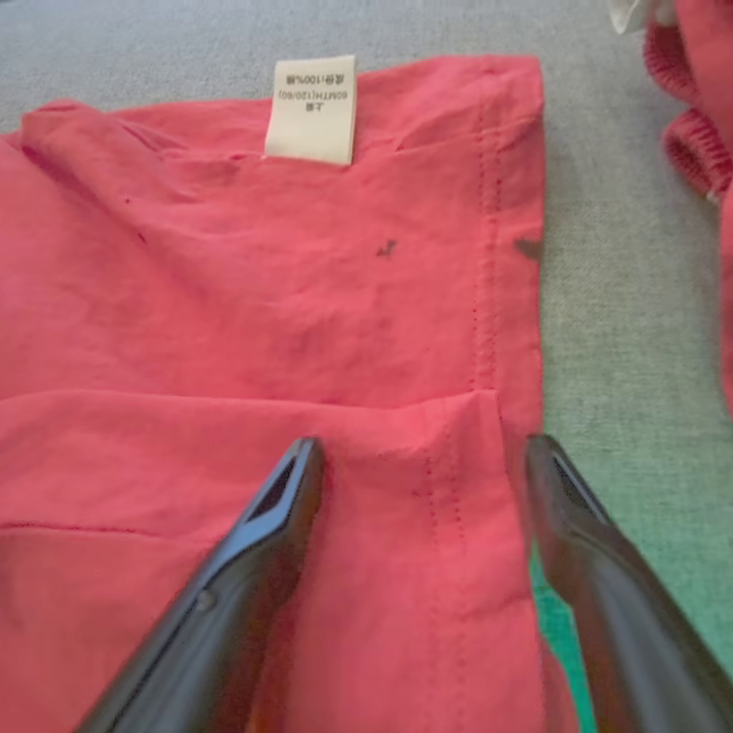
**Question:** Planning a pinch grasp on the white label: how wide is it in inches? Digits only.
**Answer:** 1.0

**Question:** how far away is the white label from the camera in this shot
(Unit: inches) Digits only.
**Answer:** 6.0

